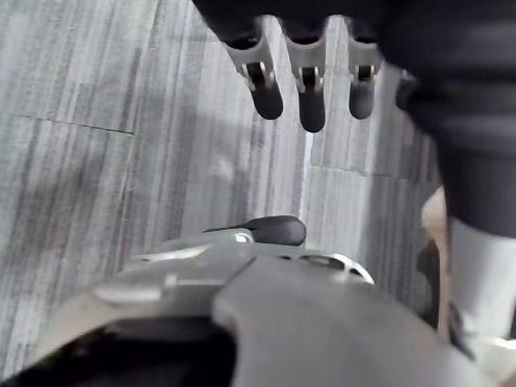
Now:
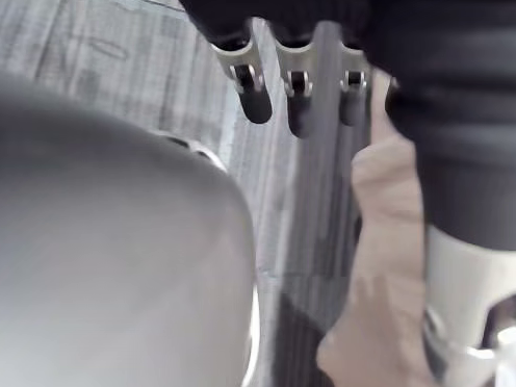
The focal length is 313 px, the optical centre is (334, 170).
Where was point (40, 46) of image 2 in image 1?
out of view
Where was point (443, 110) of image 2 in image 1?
on the gripper
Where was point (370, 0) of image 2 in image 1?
on the gripper
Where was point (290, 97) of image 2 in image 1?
on the gripper
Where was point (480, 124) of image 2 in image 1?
on the gripper
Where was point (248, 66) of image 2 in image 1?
on the gripper
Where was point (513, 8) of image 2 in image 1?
on the gripper
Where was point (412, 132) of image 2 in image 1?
on the gripper
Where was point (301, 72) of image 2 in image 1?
on the gripper
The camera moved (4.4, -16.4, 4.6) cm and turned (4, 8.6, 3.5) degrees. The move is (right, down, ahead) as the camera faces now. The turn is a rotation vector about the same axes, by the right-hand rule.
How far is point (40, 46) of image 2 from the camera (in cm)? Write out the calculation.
In image 1: out of view, so can't triangulate
Depth by eye ≈ 47.4 cm
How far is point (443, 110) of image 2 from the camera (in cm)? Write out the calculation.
In image 1: it moves with the camera, so can't triangulate
Depth by eye ≈ 5.5 cm
